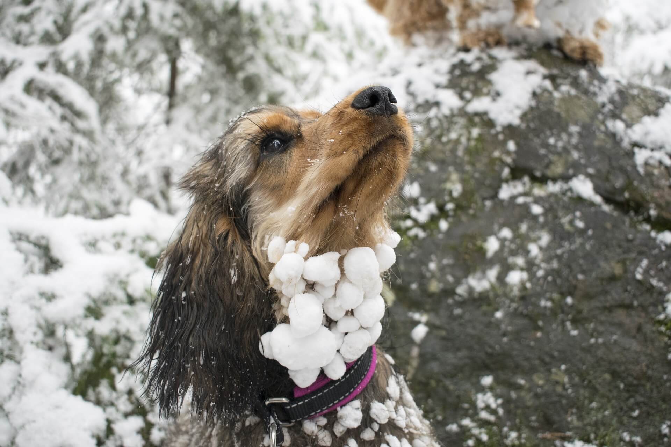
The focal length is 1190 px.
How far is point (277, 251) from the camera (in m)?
0.865
